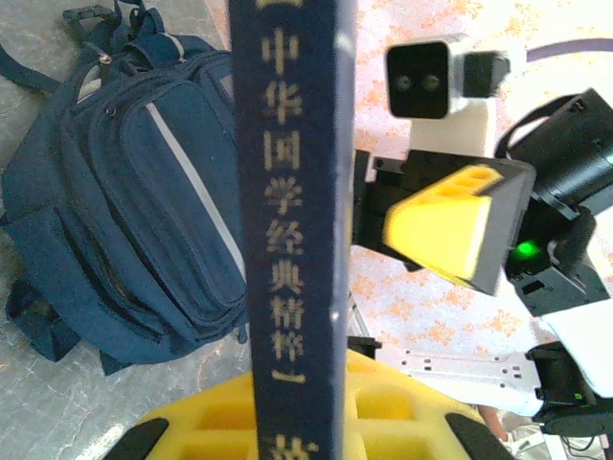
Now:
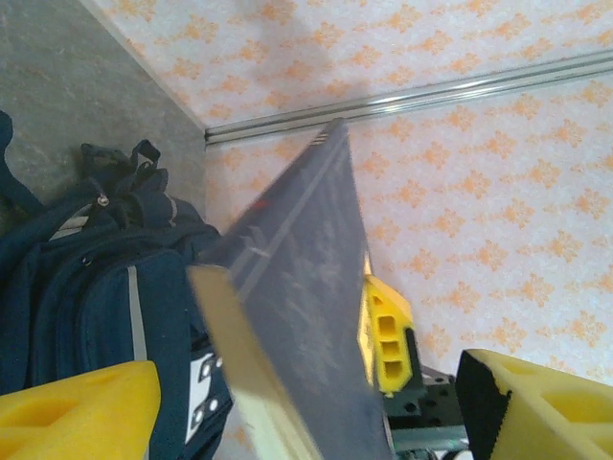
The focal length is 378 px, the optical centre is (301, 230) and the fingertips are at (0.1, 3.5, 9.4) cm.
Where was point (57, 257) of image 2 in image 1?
[86, 116]
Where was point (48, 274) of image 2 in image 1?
[86, 131]
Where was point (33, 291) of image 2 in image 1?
[81, 147]
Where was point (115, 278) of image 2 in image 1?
[138, 116]
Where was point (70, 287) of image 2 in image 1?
[108, 135]
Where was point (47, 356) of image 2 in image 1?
[119, 190]
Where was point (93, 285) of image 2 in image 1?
[122, 127]
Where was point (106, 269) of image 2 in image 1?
[127, 112]
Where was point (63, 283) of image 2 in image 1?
[101, 134]
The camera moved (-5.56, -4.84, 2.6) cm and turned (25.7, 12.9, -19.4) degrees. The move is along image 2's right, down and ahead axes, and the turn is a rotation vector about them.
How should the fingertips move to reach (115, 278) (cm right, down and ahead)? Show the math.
In image 1: (138, 116)
Lens distortion: small
Corrected for the turn = (138, 116) rotated by (-25.7, -12.9, 19.4) degrees = (64, 219)
Shift in y = 219 − 278 = -59 px
Pixels from centre = 219 − 230 = -11 px
Depth = (focal length × move down − pixels from centre × move ahead) / shift = (378 × (-4.84) − (-11) × 2.6) / (-59) = (-1829.52 − (-28.6)) / (-59) = -1800.92 / (-59) = 30.5 cm
Right of the camera ≈ -15.2 cm
Down from the camera ≈ 3.9 cm
Offset = (right, down, depth) − fingertips = (-15.2, 3.9, 30.5) − (0.1, 3.5, 9.4) = (-15.3, 0.4, 21.1) cm
Between the fingers? no
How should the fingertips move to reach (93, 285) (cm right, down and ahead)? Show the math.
In image 1: (122, 127)
Lens distortion: small
Corrected for the turn = (122, 127) rotated by (-25.7, -12.9, 19.4) degrees = (40, 222)
Shift in y = 222 − 285 = -63 px
Pixels from centre = 222 − 230 = -8 px
Depth = (focal length × move down − pixels from centre × move ahead) / shift = (378 × (-4.84) − (-8) × 2.6) / (-63) = (-1829.52 − (-20.8)) / (-63) = -1808.72 / (-63) = 28.7 cm
Right of the camera ≈ -16.0 cm
Down from the camera ≈ 4.2 cm
Offset = (right, down, depth) − fingertips = (-16.0, 4.2, 28.7) − (0.1, 3.5, 9.4) = (-16.1, 0.7, 19.3) cm
Between the fingers? no
